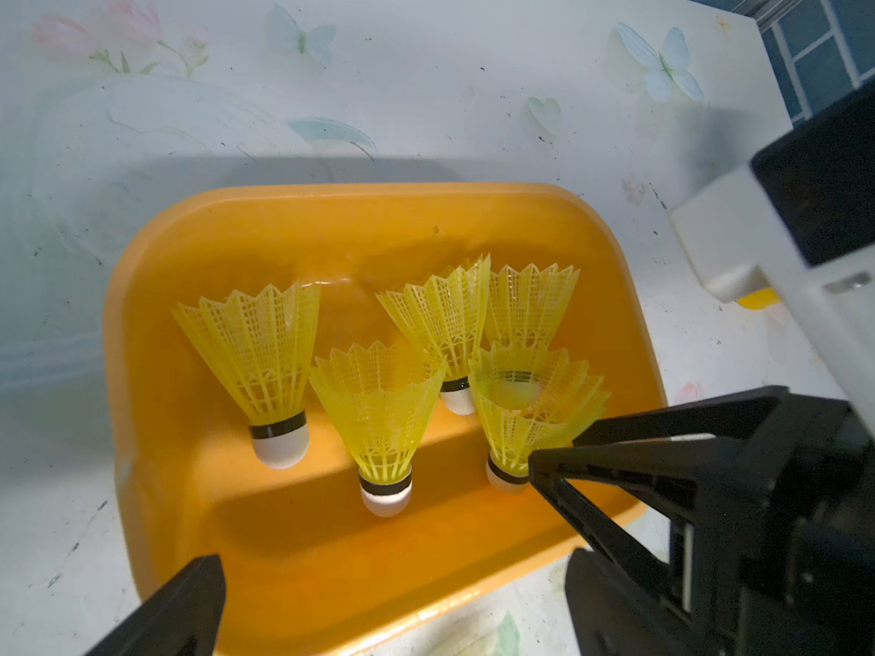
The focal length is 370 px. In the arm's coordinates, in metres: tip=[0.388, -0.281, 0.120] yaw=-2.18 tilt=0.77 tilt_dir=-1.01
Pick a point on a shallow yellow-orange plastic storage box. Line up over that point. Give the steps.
Shallow yellow-orange plastic storage box: pixel (338, 577)
Going straight down, the gripper lands at: (324, 499)
Offset right in the image ≈ 0.004 m
Offset up in the image ≈ -0.029 m
Image right, in the arm's axes = (cos(yaw), sin(yaw)) = (cos(-2.18), sin(-2.18)) = (-0.572, -0.820)
Image up, in the arm's axes = (-sin(yaw), cos(yaw)) = (0.820, -0.572)
Move = offset right × image right + offset up × image up = 0.004 × (-0.572, -0.820) + (-0.029) × (0.820, -0.572) = (-0.026, 0.013) m
New position = tip + move = (0.388, -0.281) + (-0.026, 0.013) = (0.362, -0.268) m
Distance to move = √((-0.026)² + 0.013²) = 0.029 m
Lined up before the move (within 0.02 m)? 0.029 ≥ 0.02, so no
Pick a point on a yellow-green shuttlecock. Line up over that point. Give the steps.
Yellow-green shuttlecock: pixel (436, 310)
Going straight down, the gripper lands at: (324, 499)
Offset right in the image ≈ 0.043 m
Offset up in the image ≈ 0.086 m
Image right, in the arm's axes = (cos(yaw), sin(yaw)) = (cos(-2.18), sin(-2.18)) = (-0.572, -0.820)
Image up, in the arm's axes = (-sin(yaw), cos(yaw)) = (0.820, -0.572)
Move = offset right × image right + offset up × image up = 0.043 × (-0.572, -0.820) + 0.086 × (0.820, -0.572) = (0.046, -0.084) m
New position = tip + move = (0.388, -0.281) + (0.046, -0.084) = (0.434, -0.365) m
Distance to move = √(0.046² + (-0.084)²) = 0.096 m
Lined up before the move (within 0.02 m)? 0.096 ≥ 0.02, so no
